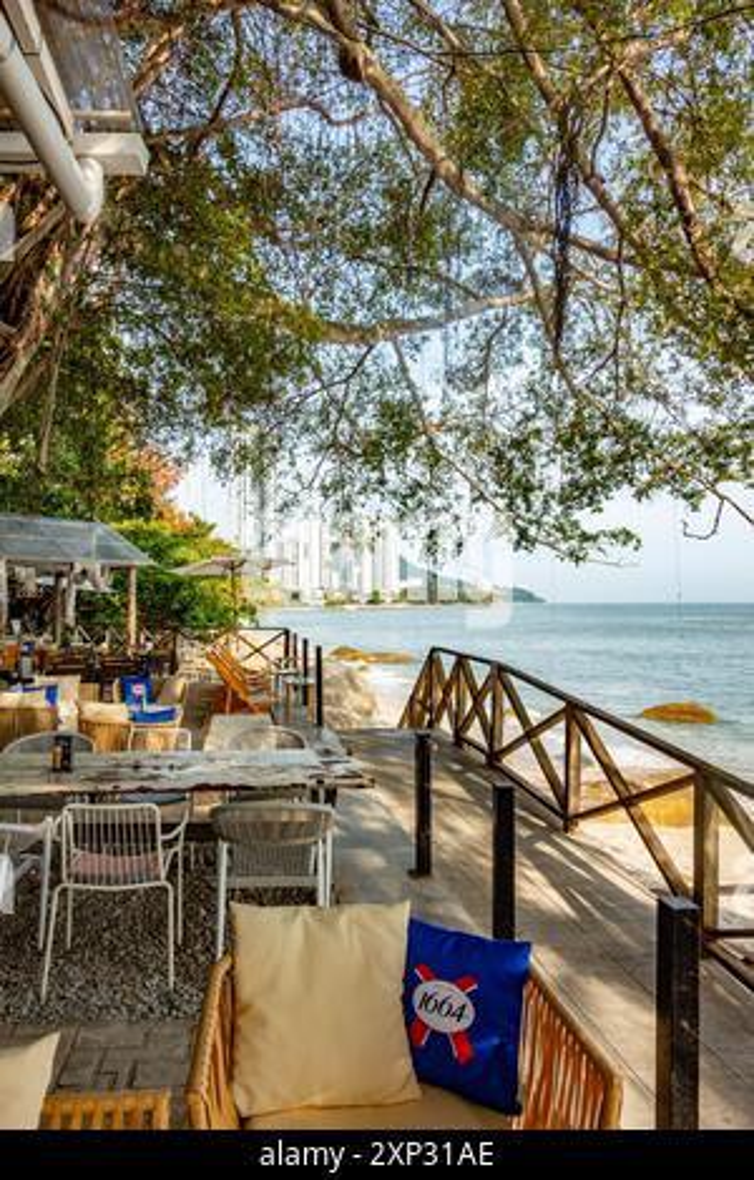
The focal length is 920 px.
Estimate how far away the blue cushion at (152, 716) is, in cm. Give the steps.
Endpoints: (130, 714), (179, 714)
Real size ≈ 32.8 cm
Apparent size = 179 - 130 = 49 px
Depth = focal length · real size / apparent size = 920 · 32.8 / 49 = 615.8 cm
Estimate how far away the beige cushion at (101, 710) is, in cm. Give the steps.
Endpoints: (79, 711), (129, 714)
Real size ≈ 33.6 cm
Apparent size = √((129 - 79)² + (714 - 711)²) = 50 px
Depth = focal length · real size / apparent size = 920 · 33.6 / 50 = 618.2 cm
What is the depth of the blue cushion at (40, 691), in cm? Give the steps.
Endpoints: (10, 693), (59, 693)
Real size ≈ 37.0 cm
Apparent size = 59 - 10 = 49 px
Depth = focal length · real size / apparent size = 920 · 37.0 / 49 = 694.7 cm
